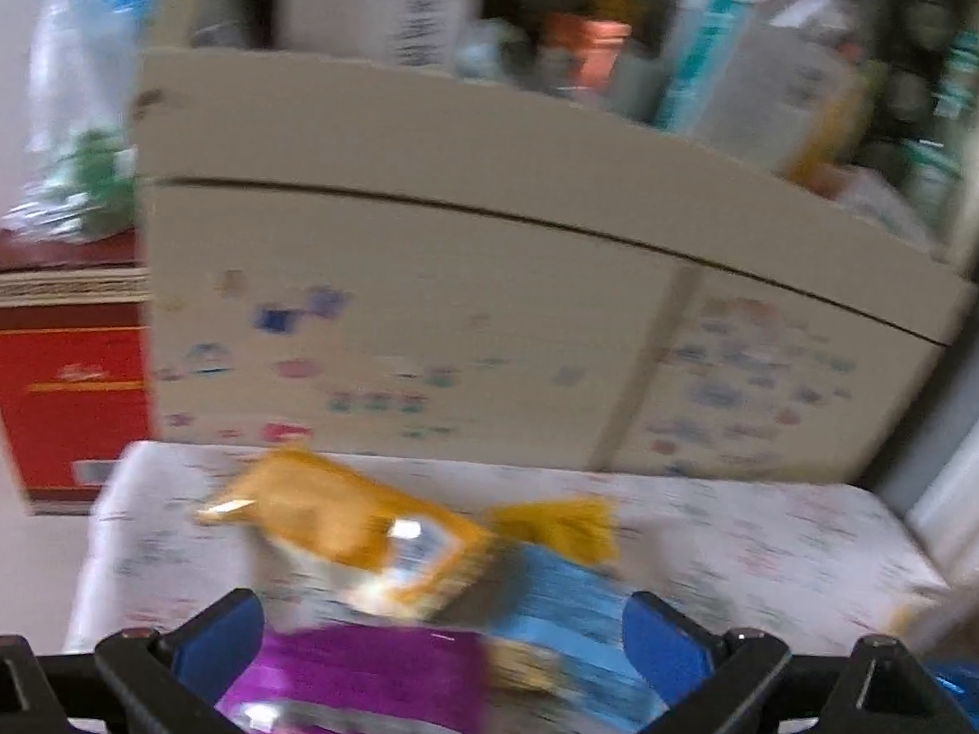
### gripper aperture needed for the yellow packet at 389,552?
About 5.0 cm

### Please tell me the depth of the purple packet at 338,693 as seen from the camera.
About 19.7 cm

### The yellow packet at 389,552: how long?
About 11.5 cm

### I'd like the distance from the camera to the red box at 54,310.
About 42.3 cm

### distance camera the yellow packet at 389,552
About 24.9 cm

